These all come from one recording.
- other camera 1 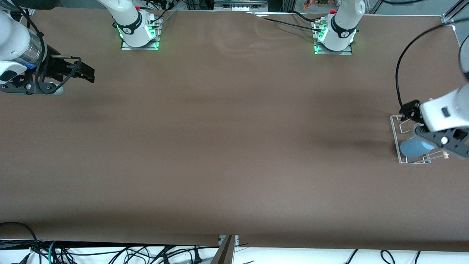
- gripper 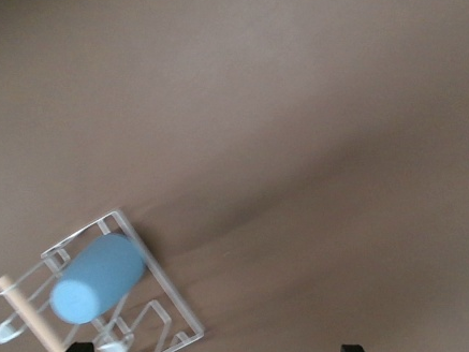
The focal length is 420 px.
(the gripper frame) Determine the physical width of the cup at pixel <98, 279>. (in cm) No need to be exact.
7

